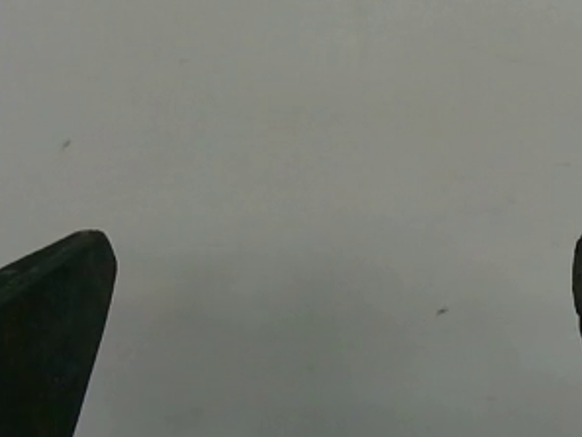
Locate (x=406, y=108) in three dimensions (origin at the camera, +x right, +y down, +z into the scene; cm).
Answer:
(4.5, -4.3, 29.2)

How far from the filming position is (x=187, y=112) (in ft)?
1.068

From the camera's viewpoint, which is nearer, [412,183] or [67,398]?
[67,398]

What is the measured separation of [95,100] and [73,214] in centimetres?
5.0

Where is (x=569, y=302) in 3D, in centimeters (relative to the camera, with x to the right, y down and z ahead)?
(9.9, 3.0, 26.7)

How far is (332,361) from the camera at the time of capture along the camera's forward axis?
297 mm

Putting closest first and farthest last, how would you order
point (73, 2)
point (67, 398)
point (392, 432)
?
1. point (67, 398)
2. point (392, 432)
3. point (73, 2)

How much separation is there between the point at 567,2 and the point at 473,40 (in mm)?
37

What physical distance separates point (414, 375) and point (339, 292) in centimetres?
4.2

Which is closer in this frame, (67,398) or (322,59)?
(67,398)

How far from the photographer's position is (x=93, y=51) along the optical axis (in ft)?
1.127

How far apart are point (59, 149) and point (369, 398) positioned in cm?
17.2

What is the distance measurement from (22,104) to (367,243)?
17.3 centimetres

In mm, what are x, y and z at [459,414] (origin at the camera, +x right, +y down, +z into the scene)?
(62, 71, 279)

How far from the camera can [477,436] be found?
27.7 cm

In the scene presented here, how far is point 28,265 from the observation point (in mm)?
128

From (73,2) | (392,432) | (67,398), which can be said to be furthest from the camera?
(73,2)

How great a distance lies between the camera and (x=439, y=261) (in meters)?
0.285

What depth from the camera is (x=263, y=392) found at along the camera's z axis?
0.306 metres

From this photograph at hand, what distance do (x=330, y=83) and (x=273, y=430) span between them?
13.7 cm

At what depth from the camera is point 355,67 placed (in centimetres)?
30.0

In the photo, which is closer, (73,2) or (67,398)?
(67,398)

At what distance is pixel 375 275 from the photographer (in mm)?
293
